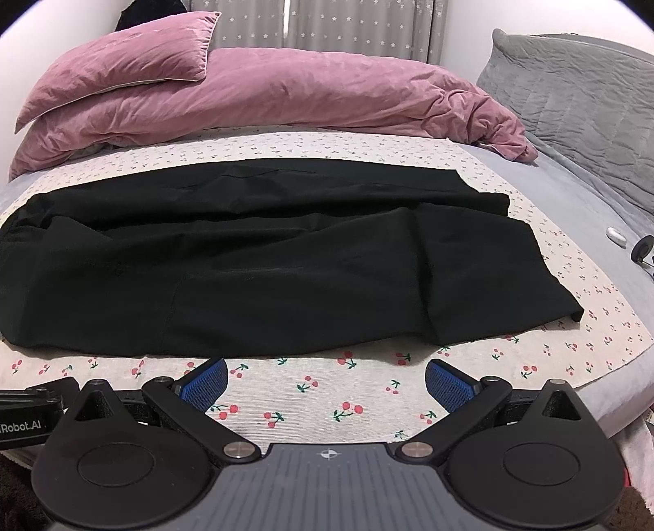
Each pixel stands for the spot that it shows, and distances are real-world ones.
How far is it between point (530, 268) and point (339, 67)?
694 mm

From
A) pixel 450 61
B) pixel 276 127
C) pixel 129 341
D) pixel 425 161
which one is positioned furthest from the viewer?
pixel 450 61

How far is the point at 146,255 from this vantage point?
25.4cm

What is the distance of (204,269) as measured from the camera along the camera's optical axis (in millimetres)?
260

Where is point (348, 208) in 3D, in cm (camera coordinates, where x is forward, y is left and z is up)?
(35.8, -2.1, 9.4)

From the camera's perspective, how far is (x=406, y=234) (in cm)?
30.1

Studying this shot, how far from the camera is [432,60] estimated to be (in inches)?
74.10

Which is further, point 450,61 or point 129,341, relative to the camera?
point 450,61

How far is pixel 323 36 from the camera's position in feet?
5.670

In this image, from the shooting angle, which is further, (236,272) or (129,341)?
(236,272)

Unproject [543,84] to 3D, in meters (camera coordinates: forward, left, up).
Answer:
(0.871, -0.940, 0.897)

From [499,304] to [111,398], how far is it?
0.949ft

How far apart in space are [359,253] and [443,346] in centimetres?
11.5

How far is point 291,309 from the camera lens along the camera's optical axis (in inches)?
9.15

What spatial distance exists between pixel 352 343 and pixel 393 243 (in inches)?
4.86

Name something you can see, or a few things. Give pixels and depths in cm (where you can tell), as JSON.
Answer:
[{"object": "grey quilt", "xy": [572, 90]}, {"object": "leg hems", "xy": [544, 282], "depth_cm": 28.1}, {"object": "pink duvet", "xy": [286, 94], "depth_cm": 62.2}]

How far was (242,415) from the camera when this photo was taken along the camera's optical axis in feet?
0.559

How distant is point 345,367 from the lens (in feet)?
0.670
